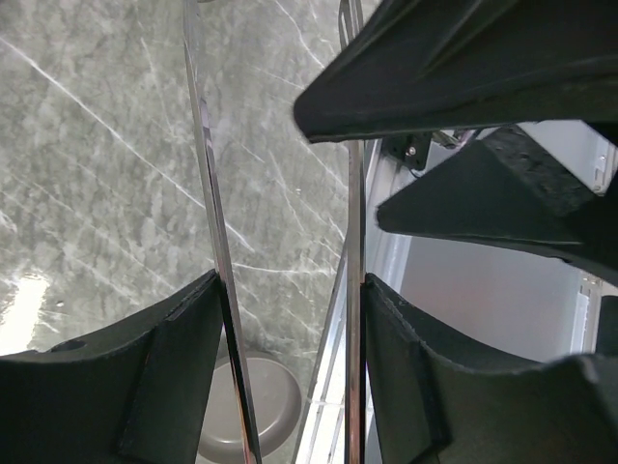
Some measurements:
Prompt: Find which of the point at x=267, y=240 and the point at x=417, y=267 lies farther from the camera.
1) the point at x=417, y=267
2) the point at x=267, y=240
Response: 1) the point at x=417, y=267

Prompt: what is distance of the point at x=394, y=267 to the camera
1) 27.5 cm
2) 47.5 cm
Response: 2) 47.5 cm

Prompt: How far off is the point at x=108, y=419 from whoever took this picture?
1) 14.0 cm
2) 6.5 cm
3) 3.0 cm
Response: 2) 6.5 cm

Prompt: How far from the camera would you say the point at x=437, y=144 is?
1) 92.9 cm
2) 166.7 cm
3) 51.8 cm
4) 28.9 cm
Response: 3) 51.8 cm

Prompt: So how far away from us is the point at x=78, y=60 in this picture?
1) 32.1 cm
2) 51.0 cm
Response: 1) 32.1 cm

